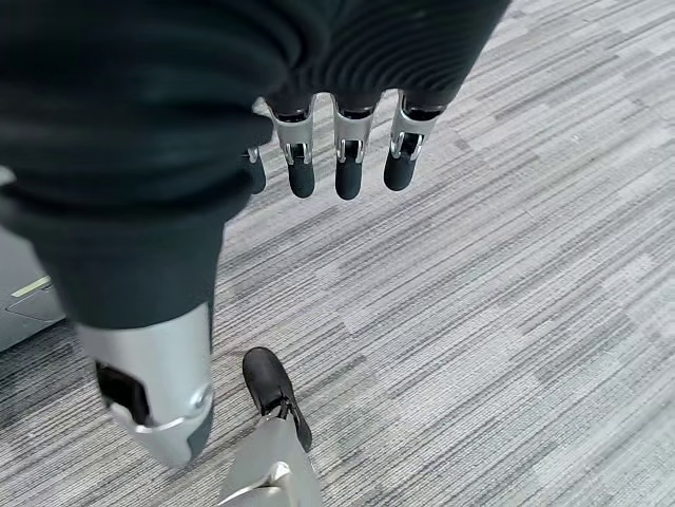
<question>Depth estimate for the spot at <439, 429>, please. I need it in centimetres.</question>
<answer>53.9 cm</answer>
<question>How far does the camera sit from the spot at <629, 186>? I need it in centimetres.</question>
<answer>69.6 cm</answer>
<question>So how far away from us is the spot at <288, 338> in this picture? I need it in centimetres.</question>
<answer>58.9 cm</answer>
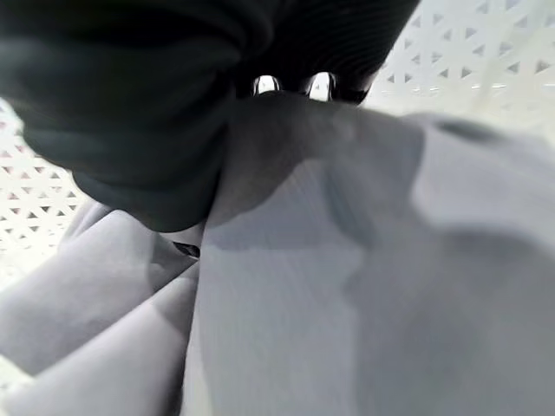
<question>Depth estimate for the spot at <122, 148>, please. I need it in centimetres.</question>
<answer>7.7 cm</answer>
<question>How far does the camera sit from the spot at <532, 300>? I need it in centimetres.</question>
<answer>8.5 cm</answer>
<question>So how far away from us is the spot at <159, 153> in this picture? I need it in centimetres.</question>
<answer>6.6 cm</answer>
